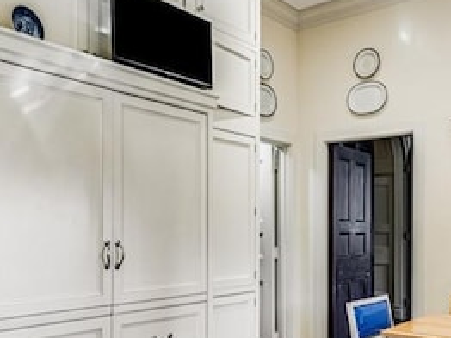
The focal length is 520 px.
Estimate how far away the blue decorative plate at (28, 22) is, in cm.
250.6
